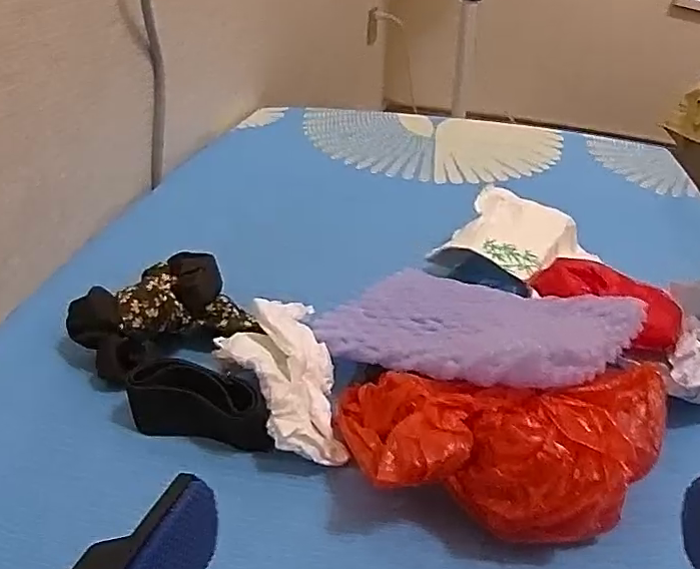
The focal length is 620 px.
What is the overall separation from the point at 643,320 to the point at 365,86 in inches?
46.34

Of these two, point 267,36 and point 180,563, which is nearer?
point 180,563

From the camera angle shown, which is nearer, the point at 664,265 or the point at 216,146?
the point at 664,265

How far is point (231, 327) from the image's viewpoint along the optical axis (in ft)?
1.01

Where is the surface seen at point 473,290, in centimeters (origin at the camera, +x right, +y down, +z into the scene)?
(6.1, 0.3, 30.3)

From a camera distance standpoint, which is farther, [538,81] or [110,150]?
[538,81]

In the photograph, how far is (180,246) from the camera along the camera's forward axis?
0.39m

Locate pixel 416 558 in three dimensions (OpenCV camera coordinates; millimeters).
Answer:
(21, 98, 205)

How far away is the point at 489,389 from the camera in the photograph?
223 mm

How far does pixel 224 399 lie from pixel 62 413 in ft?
0.28

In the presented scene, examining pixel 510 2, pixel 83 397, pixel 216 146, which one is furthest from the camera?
pixel 510 2

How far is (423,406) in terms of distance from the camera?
220mm

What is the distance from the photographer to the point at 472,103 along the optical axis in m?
1.58

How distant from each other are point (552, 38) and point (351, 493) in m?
1.51

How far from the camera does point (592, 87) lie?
4.939 feet

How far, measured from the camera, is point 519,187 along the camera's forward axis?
1.660 feet

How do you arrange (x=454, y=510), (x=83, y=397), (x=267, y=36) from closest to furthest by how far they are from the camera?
(x=454, y=510)
(x=83, y=397)
(x=267, y=36)

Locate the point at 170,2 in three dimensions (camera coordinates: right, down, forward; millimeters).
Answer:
(-146, -216, 431)

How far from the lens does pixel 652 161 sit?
56.3 centimetres

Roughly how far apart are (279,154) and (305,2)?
362mm

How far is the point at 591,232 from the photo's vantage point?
0.44 meters

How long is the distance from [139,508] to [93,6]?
0.30 metres

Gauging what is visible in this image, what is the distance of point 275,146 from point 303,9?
32.3 cm
